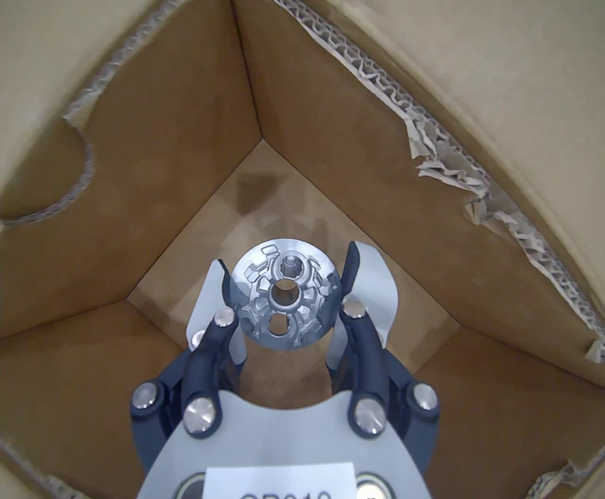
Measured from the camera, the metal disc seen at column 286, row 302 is 0.116 m away.
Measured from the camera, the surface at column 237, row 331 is 0.090 m away.
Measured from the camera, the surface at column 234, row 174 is 0.232 m away.
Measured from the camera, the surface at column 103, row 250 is 0.149 m away.
